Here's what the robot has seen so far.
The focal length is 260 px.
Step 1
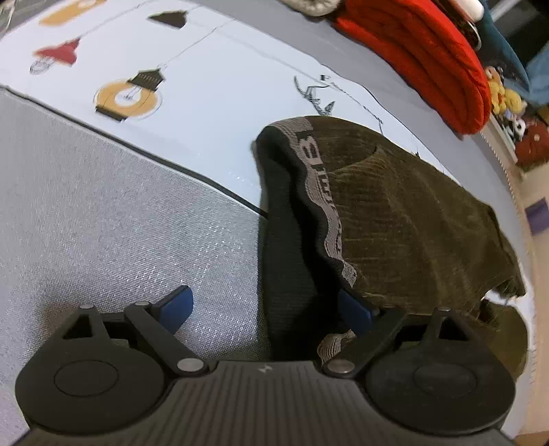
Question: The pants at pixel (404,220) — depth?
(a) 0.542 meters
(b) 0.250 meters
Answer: (b)

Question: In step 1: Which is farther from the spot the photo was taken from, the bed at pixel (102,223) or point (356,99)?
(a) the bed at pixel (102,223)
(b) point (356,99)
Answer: (b)

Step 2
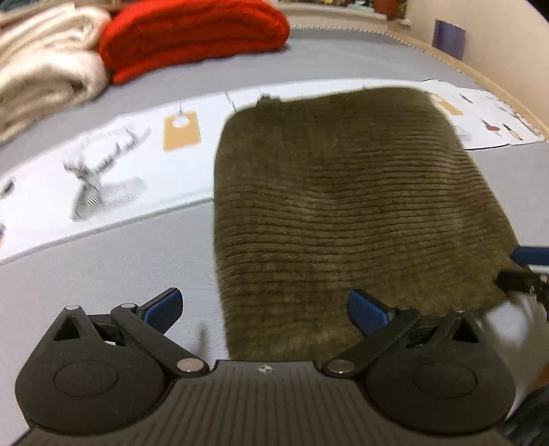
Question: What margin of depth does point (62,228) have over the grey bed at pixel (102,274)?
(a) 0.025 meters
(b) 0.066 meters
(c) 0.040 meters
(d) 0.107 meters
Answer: (c)

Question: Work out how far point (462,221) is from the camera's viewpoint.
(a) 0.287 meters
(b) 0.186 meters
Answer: (b)

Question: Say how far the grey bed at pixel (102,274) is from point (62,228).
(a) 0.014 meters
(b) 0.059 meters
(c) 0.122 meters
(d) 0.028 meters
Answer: (c)

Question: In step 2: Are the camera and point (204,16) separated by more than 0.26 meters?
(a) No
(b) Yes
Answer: (b)

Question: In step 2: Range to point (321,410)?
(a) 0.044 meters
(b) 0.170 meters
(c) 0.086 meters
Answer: (a)

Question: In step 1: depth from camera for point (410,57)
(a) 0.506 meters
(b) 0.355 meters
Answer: (a)

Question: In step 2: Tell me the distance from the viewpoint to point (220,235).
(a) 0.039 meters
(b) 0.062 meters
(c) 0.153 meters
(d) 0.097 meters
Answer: (c)

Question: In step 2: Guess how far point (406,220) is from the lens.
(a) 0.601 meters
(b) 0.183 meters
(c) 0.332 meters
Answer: (b)

